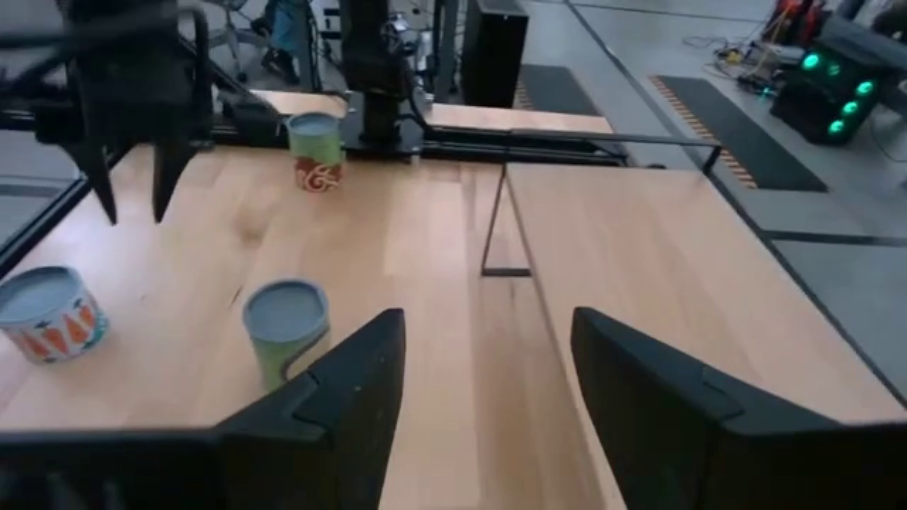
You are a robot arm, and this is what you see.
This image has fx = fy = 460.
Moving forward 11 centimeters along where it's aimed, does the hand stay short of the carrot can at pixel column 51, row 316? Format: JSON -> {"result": true}
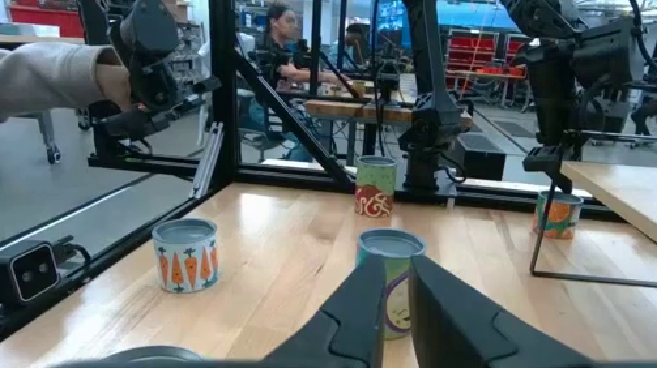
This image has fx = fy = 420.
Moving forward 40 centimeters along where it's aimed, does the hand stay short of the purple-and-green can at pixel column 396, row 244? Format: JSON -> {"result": false}
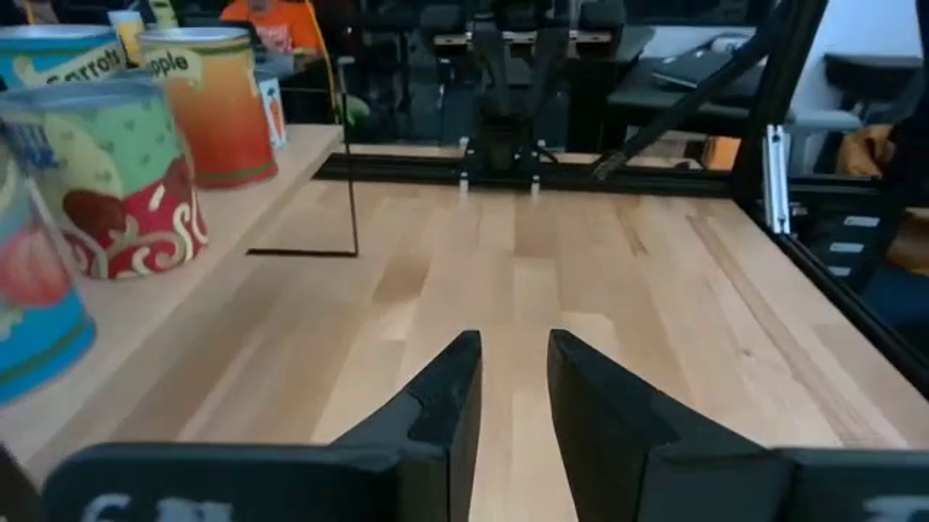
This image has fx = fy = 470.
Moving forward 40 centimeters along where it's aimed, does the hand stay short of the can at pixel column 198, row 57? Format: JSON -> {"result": false}
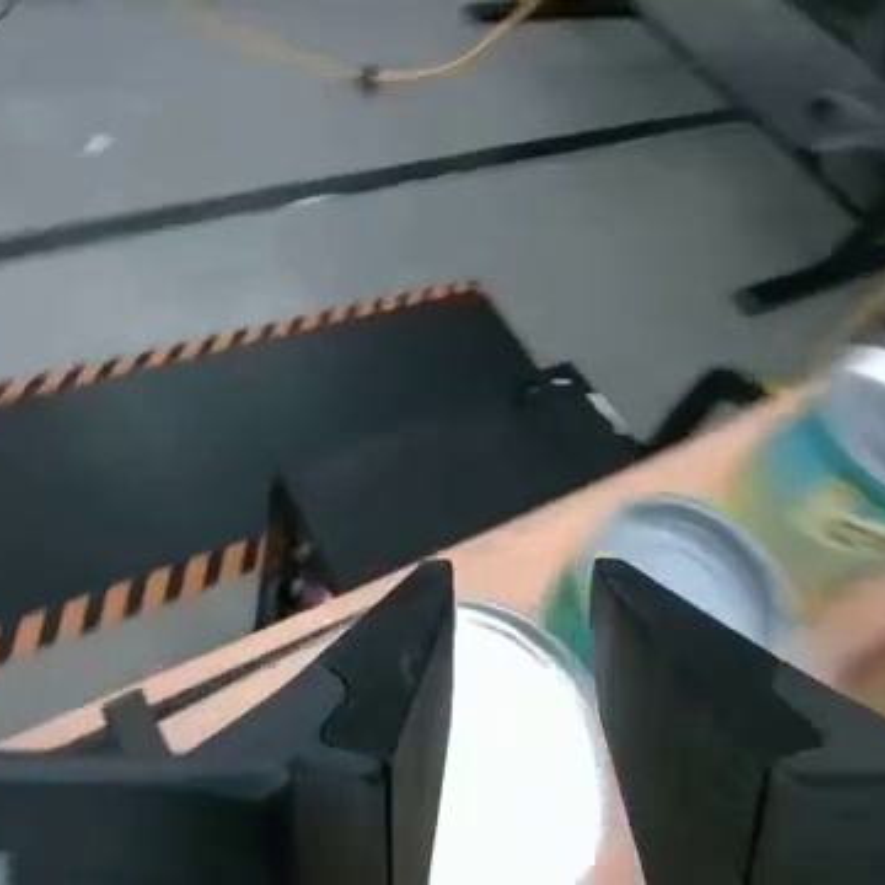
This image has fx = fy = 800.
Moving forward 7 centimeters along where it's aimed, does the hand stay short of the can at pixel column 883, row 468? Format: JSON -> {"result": true}
